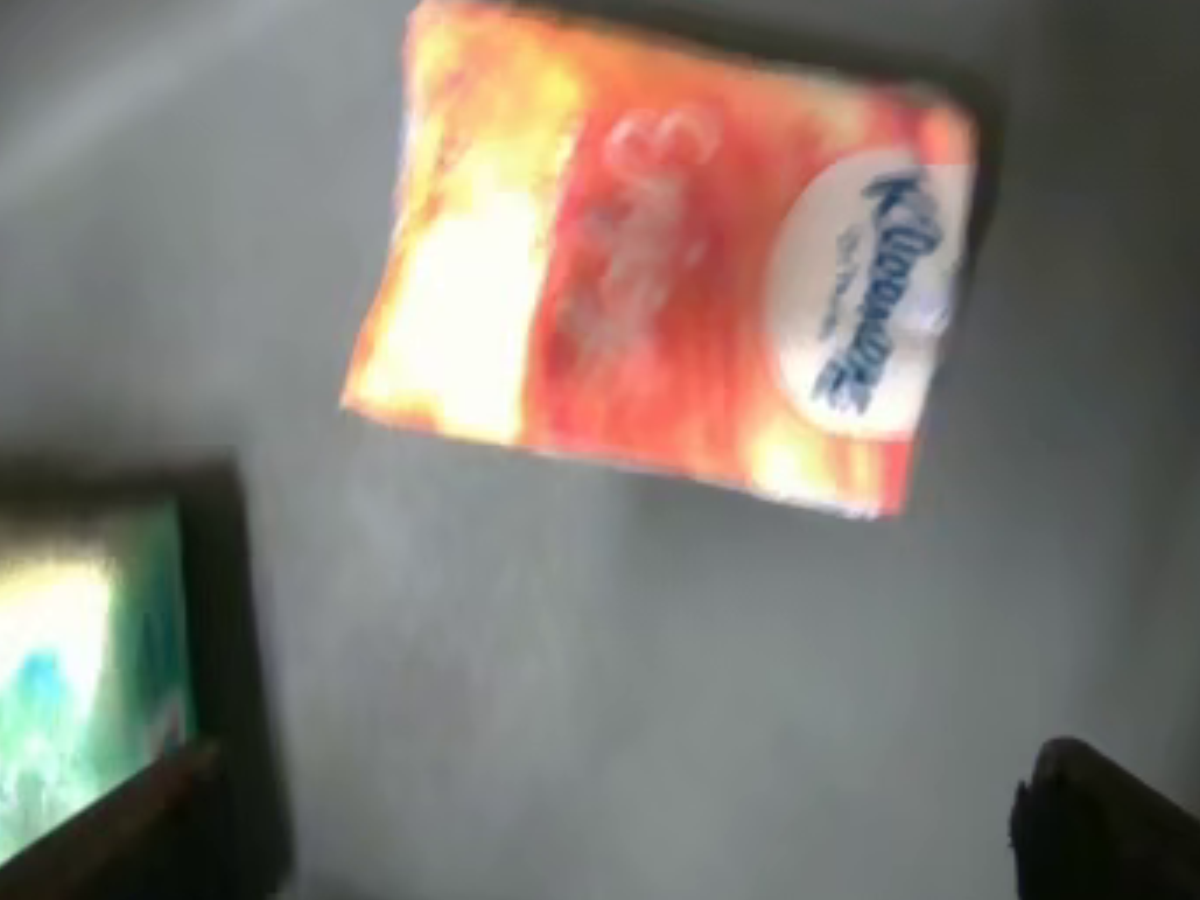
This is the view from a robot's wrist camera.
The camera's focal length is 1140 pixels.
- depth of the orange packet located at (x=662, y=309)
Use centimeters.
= 13.7
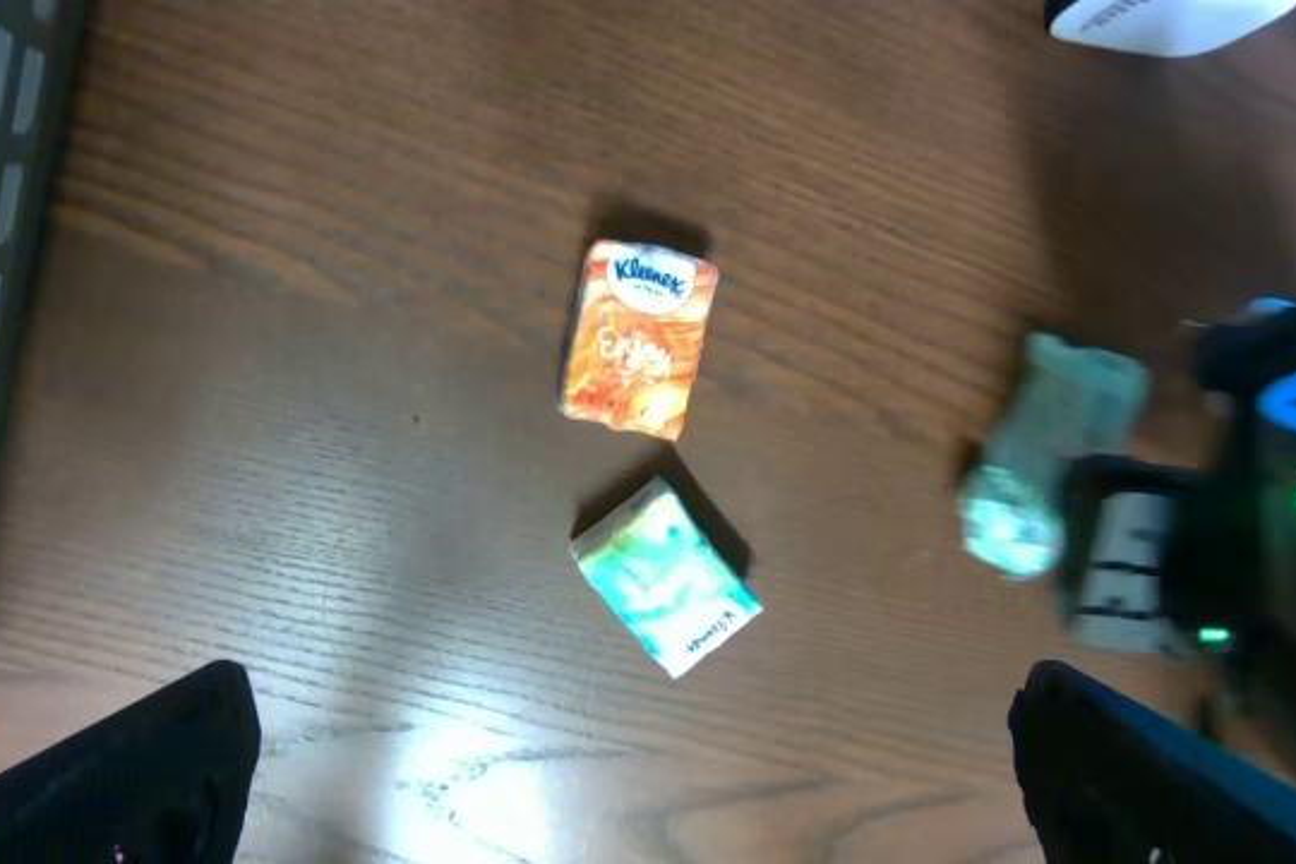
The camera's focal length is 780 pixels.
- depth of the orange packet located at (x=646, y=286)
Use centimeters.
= 31.0
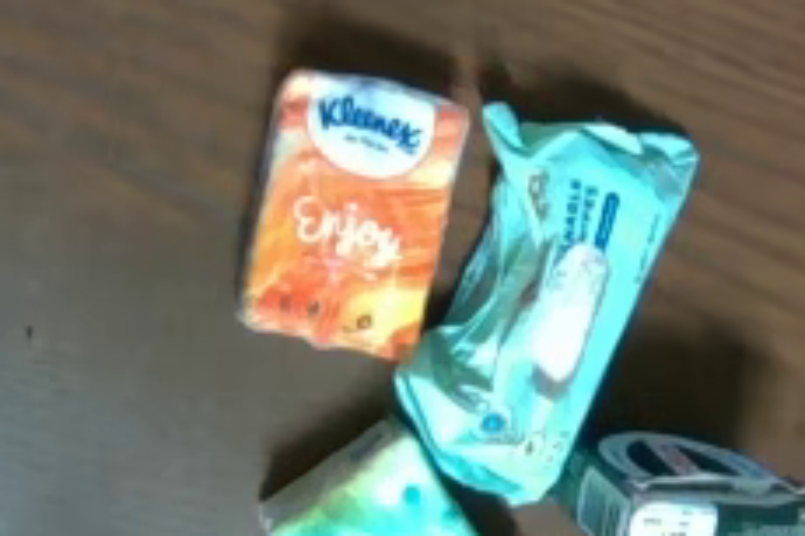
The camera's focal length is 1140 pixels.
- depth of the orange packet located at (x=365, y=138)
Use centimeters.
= 31.3
